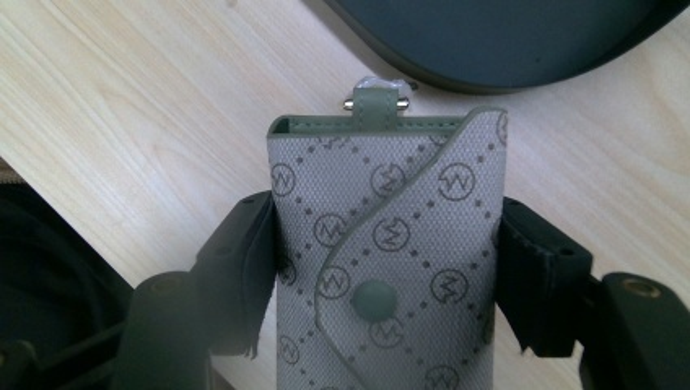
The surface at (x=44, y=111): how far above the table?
It's 0 inches up.
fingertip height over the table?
The tips are 2 inches up.
